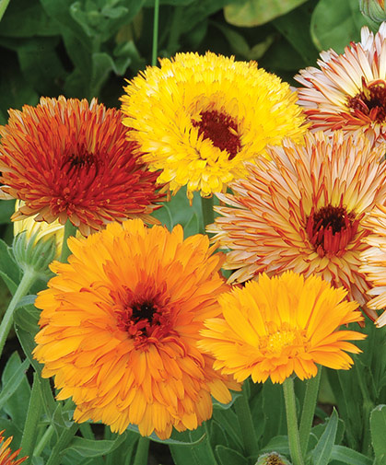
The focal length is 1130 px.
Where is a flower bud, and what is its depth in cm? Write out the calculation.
Pixel: (40, 229)
Edges: (15, 210), (62, 241)
Span in the image = √((62 − 15)² + (241 − 210)²) = 56 px
Actual span ≈ 2.1 cm
Distance = focal length × actual span ÷ span in the image = 1130 × 2.1 ÷ 56 = 42.4 cm
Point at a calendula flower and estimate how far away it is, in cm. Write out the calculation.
Pixel: (134, 328)
Edges: (126, 221), (141, 433)
Span in the image = √((141 − 126)² + (433 − 221)²) = 213 px
Actual span ≈ 6.7 cm
Distance = focal length × actual span ÷ span in the image = 1130 × 6.7 ÷ 213 = 35.5 cm
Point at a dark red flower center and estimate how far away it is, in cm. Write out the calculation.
Pixel: (144, 315)
Edges: (113, 295), (170, 333)
Span in the image = √((170 − 113)² + (333 − 295)²) = 69 px
Actual span ≈ 2.2 cm
Distance = focal length × actual span ÷ span in the image = 1130 × 2.2 ÷ 69 = 36.0 cm
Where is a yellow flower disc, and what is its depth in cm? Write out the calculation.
Pixel: (208, 118)
Edges: (123, 123), (300, 110)
Span in the image = √((300 − 123)² + (123 − 110)²) = 177 px
Actual span ≈ 6.4 cm
Distance = focal length × actual span ÷ span in the image = 1130 × 6.4 ÷ 177 = 40.9 cm
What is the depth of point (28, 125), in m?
0.409
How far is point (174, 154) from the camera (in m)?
0.390
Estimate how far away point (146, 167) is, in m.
0.409
